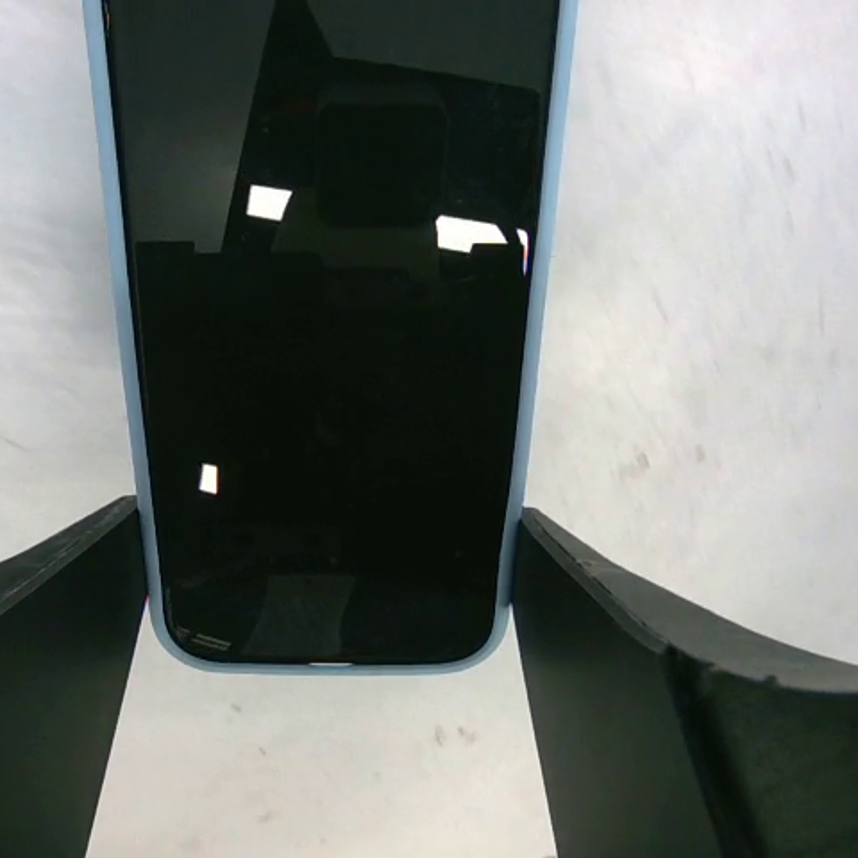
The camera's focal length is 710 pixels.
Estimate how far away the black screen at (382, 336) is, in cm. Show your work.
Actual size ≈ 7.0 cm
Opposite edges: (118, 336), (538, 336)
Size in pixels = 538 − 118 = 420 px
Distance from the camera = focal length × actual size / size in pixels = 710 × 7.0 / 420 = 11.8 cm
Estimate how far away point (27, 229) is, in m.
0.172
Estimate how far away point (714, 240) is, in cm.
21.5
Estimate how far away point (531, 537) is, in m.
0.127
